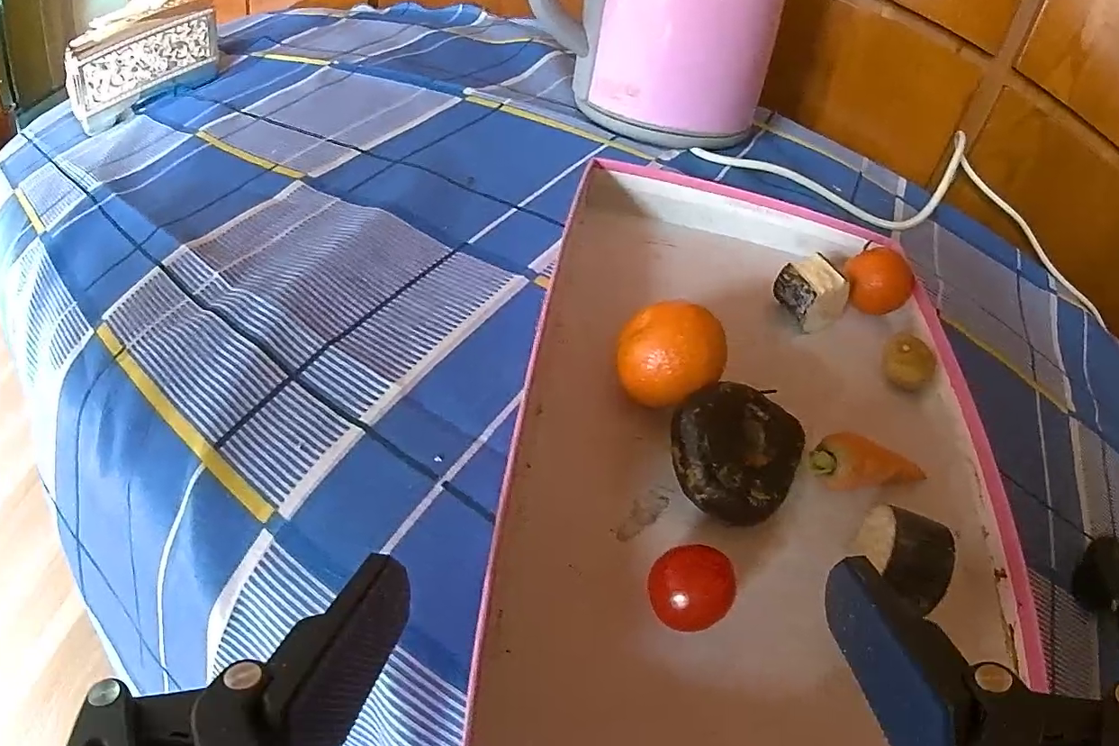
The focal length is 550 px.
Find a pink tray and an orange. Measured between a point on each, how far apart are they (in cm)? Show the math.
Pink tray: pixel (612, 735), depth ≈ 13.4 cm
Orange: pixel (672, 345), depth ≈ 18.5 cm
Difference in the image plane ≈ 11.3 cm
Depth difference = 18.5 − 13.4 = 5.1 cm
Total distance = √(difference in the image plane² + depth difference²) = √(11.3² + 5.1²) = 12.4 cm
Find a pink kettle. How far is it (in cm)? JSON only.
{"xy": [672, 40], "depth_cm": 30.6}
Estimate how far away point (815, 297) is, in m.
0.242
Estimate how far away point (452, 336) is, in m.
0.216
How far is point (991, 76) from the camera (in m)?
0.355
